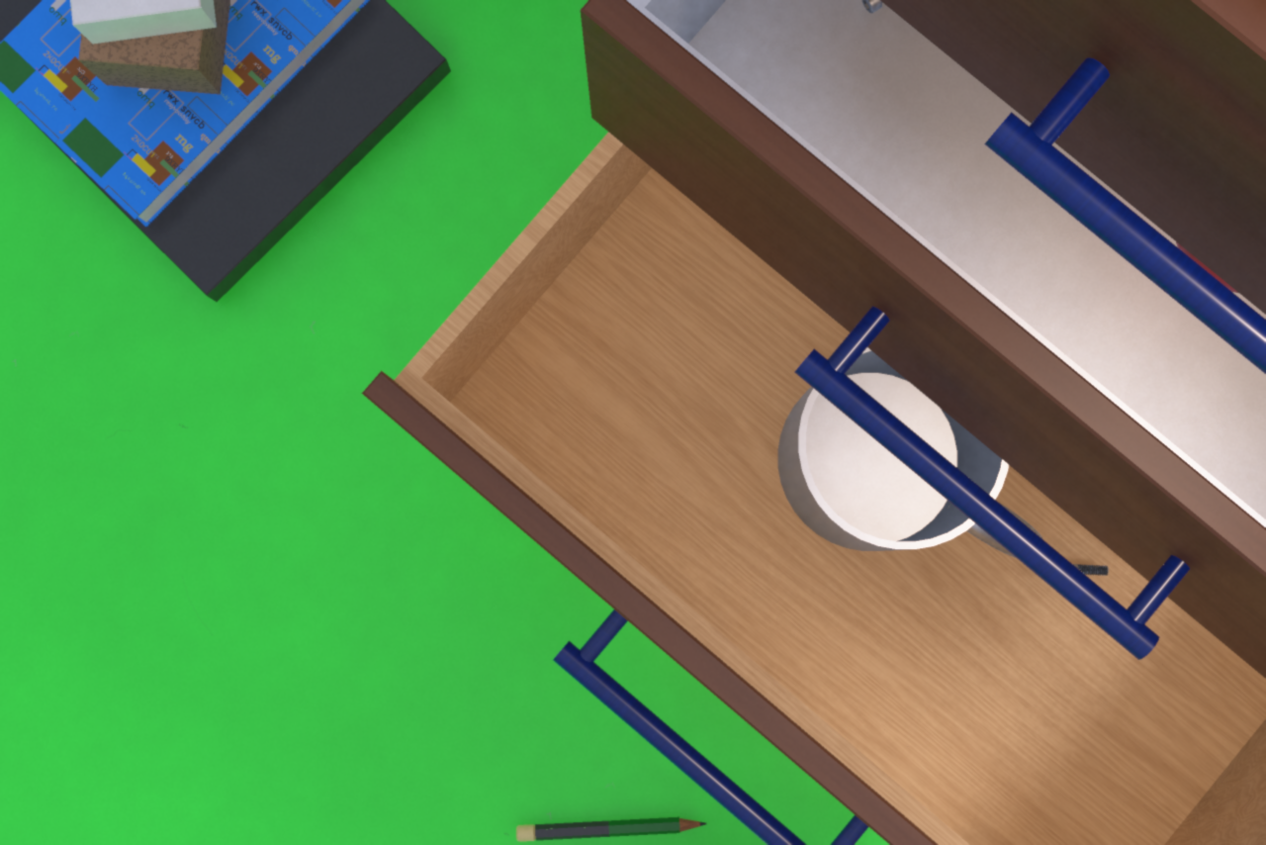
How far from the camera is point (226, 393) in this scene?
3.023 ft

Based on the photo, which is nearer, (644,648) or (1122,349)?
(1122,349)

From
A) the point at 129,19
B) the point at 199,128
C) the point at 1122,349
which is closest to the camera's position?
the point at 1122,349

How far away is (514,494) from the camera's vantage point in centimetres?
64.1

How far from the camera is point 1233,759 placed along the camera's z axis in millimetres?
754

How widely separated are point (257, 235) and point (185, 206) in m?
0.044

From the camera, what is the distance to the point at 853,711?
0.757 m

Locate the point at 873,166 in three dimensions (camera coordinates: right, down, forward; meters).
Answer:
(0.094, -0.100, 0.639)

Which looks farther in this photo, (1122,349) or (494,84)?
(494,84)

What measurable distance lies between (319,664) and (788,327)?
33.5 centimetres

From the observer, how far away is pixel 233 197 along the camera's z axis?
35.70 inches

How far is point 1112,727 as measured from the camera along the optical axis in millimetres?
756

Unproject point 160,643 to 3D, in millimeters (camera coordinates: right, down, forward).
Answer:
(-264, 123, 909)

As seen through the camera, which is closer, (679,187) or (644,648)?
(679,187)

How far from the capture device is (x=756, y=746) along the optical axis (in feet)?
2.963

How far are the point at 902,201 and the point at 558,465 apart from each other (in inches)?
8.64

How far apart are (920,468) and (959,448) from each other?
0.200 metres

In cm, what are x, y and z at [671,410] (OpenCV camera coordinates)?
(1.8, -0.6, 77.0)

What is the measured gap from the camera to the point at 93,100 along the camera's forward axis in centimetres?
89.0

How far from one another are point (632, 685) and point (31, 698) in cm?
33.5

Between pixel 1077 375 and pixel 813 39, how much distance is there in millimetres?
206

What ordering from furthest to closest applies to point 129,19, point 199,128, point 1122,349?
point 199,128, point 129,19, point 1122,349

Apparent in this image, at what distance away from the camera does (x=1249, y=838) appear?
0.680 m
